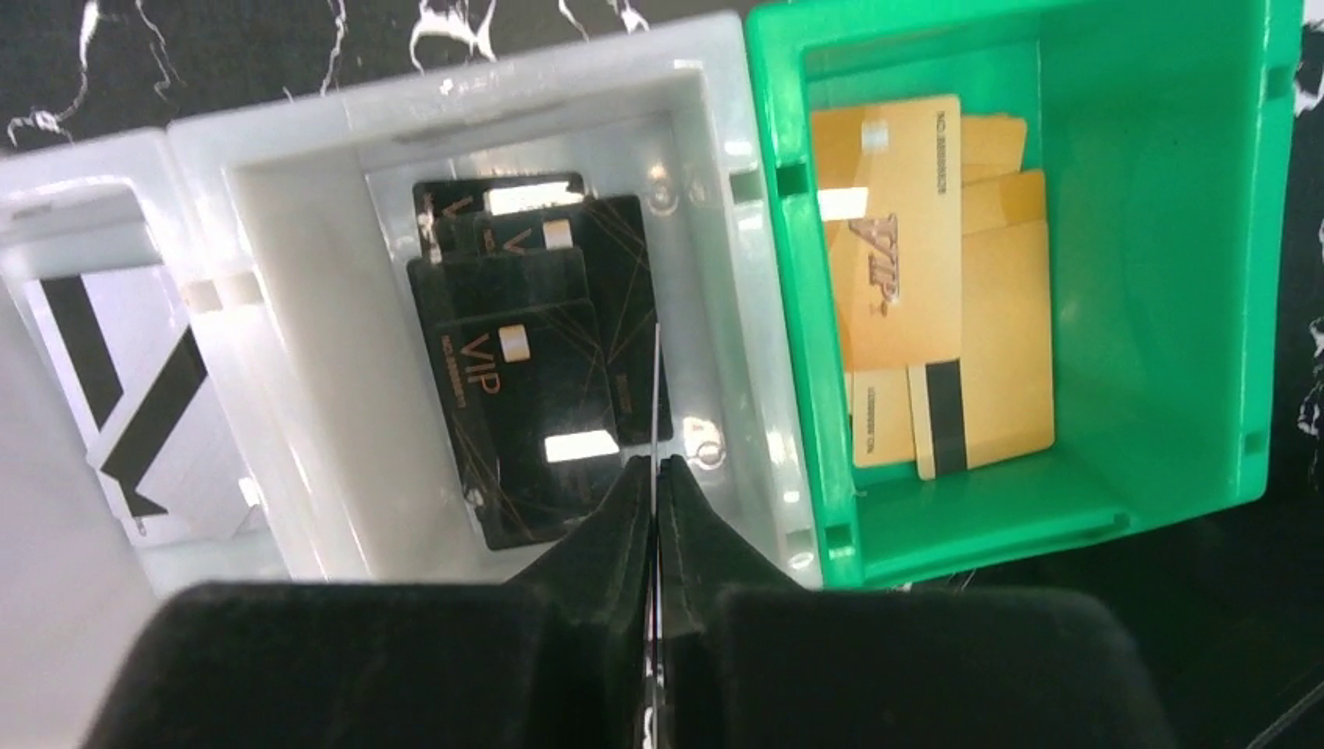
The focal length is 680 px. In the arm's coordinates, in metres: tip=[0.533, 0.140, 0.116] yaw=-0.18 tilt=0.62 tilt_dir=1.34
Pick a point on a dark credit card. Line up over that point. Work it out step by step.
Dark credit card: at (522, 378)
Going straight down, the gripper lands at: (627, 370)
Gap right in the picture ~ -0.034 m
Gap up in the picture ~ -0.001 m
Picture right, in the arm's axes = (cos(yaw), sin(yaw)) = (cos(-0.18), sin(-0.18)) = (0.984, -0.179)
Picture up, in the arm's axes = (-sin(yaw), cos(yaw)) = (0.179, 0.984)
Move = gap right * picture right + gap up * picture up = -0.034 * (0.984, -0.179) + (-0.001) * (0.179, 0.984) = (-0.034, 0.005) m
New position = tip + move = (0.533, 0.140) + (-0.034, 0.005) = (0.499, 0.145) m
Length of the move = sqrt((-0.034)**2 + 0.005**2) = 0.034 m
Already lined up (within 0.02 m)? 0.034 >= 0.02, so no
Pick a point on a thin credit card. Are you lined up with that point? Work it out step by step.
Thin credit card: at (600, 225)
Going straight down, the gripper lands at: (627, 370)
Gap right in the picture ~ -0.008 m
Gap up in the picture ~ 0.048 m
Picture right, in the arm's axes = (cos(yaw), sin(yaw)) = (cos(-0.18), sin(-0.18)) = (0.984, -0.179)
Picture up, in the arm's axes = (-sin(yaw), cos(yaw)) = (0.179, 0.984)
Move = gap right * picture right + gap up * picture up = -0.008 * (0.984, -0.179) + 0.048 * (0.179, 0.984) = (0.001, 0.049) m
New position = tip + move = (0.533, 0.140) + (0.001, 0.049) = (0.534, 0.189) m
Length of the move = sqrt(0.001**2 + 0.049**2) = 0.049 m
Lined up (within 0.02 m)? 0.049 >= 0.02, so no
